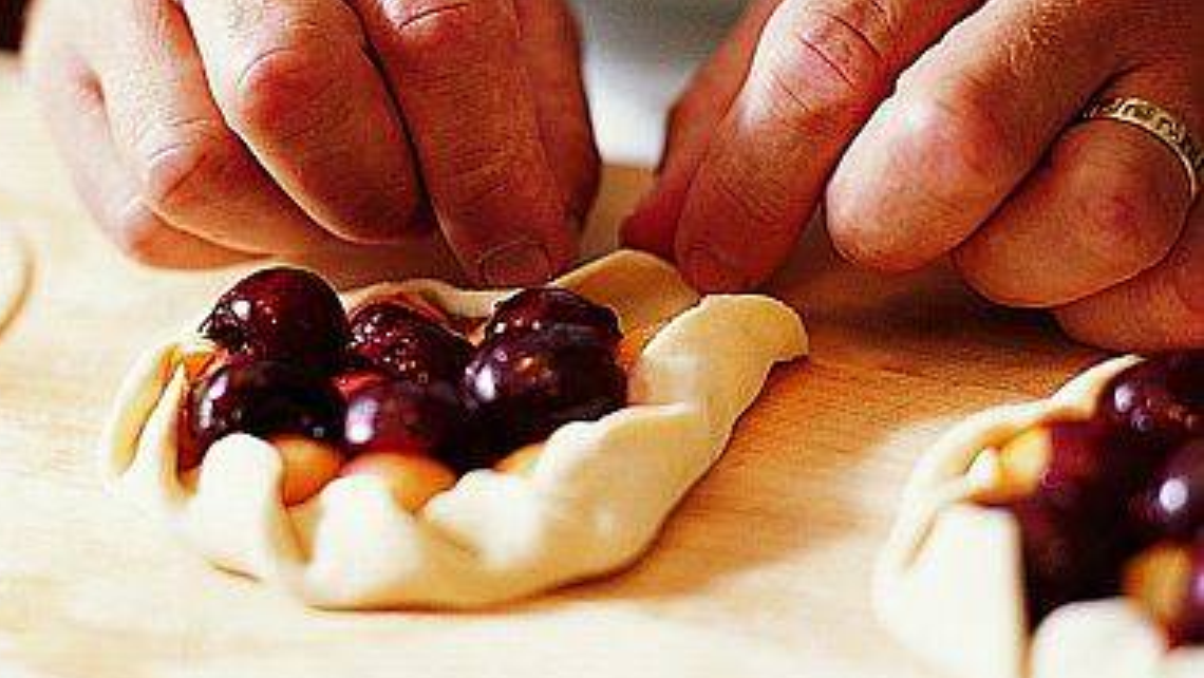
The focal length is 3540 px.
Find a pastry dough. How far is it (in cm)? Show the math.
Pixel: (489, 505)
Endpoints: (172, 524), (806, 346)
Apparent size = √((806 - 172)² + (524 - 346)²) = 659 px
True size ≈ 10.0 cm
Distance from the camera = focal length · true size / apparent size = 3540 · 10.0 / 659 = 53.7 cm
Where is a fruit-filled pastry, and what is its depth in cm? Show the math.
Pixel: (441, 426)
Endpoints: (106, 470), (803, 350)
Apparent size = √((803 - 106)² + (470 - 350)²) = 707 px
True size ≈ 11.1 cm
Distance from the camera = focal length · true size / apparent size = 3540 · 11.1 / 707 = 55.6 cm
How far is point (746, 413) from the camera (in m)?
0.584
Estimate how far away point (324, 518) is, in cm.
53.8
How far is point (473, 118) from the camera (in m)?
0.579
